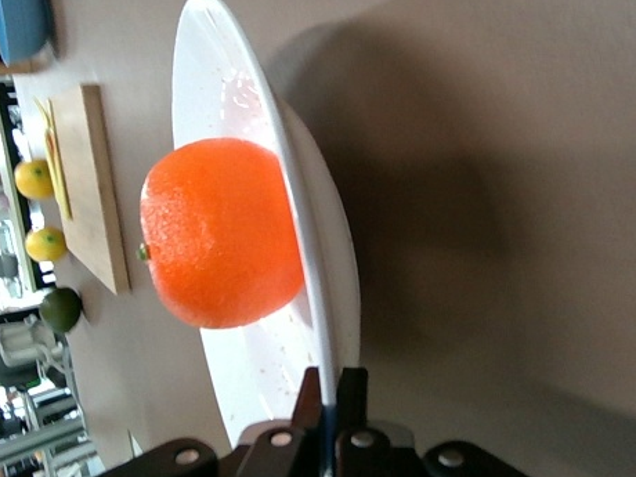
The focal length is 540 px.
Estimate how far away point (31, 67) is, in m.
0.937
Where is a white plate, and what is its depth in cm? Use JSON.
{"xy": [224, 100], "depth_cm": 23.5}
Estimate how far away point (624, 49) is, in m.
0.133
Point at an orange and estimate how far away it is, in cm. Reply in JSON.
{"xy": [221, 253], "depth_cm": 17.3}
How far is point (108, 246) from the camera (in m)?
0.605
